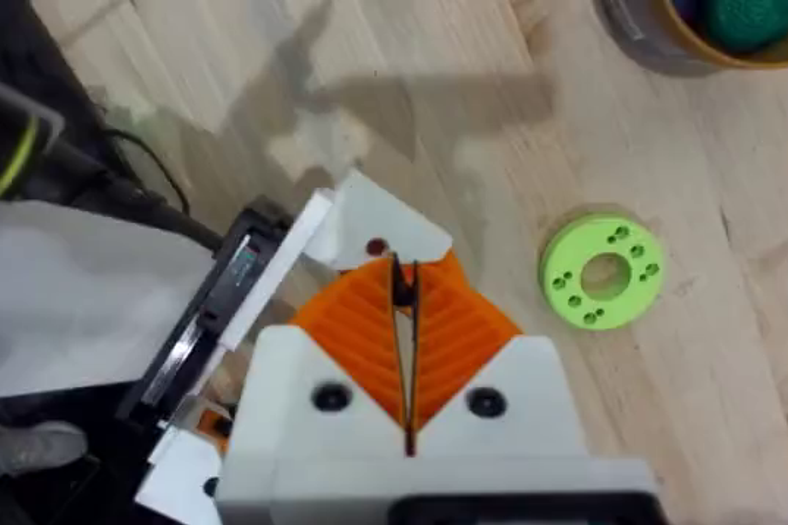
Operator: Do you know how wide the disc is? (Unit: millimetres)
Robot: 85
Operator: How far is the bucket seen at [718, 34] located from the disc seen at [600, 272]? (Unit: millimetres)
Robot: 174
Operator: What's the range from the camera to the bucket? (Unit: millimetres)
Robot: 316
